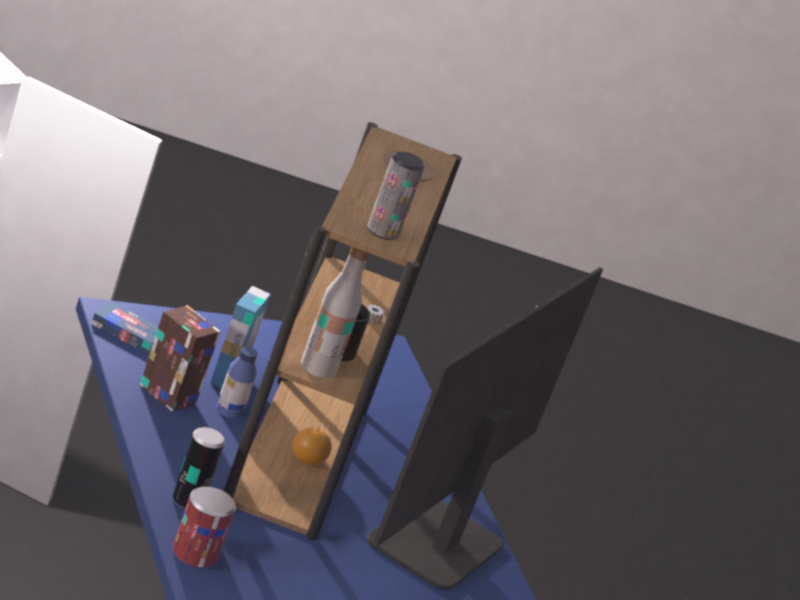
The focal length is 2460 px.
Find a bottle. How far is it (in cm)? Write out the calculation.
Position in the image: (336, 318)
Edge pixels: (320, 306), (355, 318)
Size in the image = sqrt((355 - 320)**2 + (318 - 306)**2) = 37 px
True size ~ 5.9 cm
Depth = focal length * true size / size in the image = 2460 * 5.9 / 37 = 392.3 cm
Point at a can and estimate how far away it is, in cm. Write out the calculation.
Position in the image: (204, 527)
Edge pixels: (191, 565), (217, 489)
Size in the image = sqrt((217 - 191)**2 + (565 - 489)**2) = 80 px
True size ~ 12.5 cm
Depth = focal length * true size / size in the image = 2460 * 12.5 / 80 = 384.4 cm
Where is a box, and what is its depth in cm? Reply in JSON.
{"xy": [241, 331], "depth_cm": 428.3}
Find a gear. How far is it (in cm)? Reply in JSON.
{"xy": [375, 314], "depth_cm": 412.7}
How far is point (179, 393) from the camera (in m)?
4.21
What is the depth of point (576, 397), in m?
6.53
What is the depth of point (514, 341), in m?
3.92
